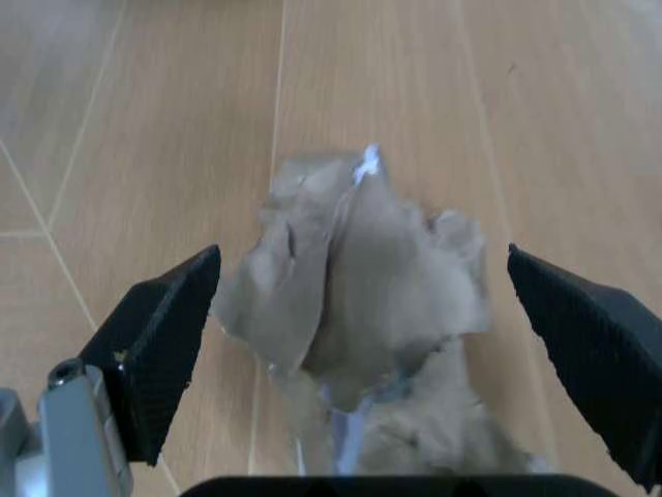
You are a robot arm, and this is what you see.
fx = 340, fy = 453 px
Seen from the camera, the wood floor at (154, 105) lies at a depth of 25.1 centimeters.
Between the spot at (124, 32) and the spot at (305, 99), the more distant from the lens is the spot at (124, 32).
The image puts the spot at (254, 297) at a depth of 18.2 centimeters.
